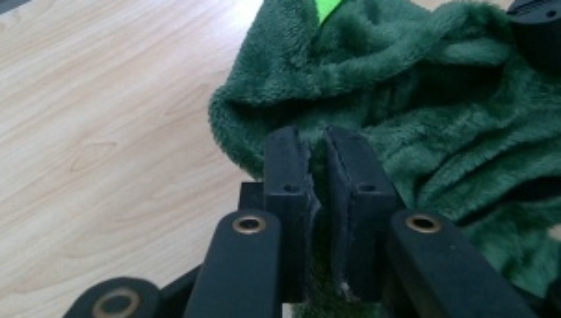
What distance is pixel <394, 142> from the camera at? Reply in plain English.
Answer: 124 millimeters from the camera.
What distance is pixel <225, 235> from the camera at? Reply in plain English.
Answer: 70 millimeters from the camera.
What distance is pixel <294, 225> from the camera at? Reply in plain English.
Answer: 80 millimeters from the camera.
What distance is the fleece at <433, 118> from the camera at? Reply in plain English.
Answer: 133 millimeters from the camera.
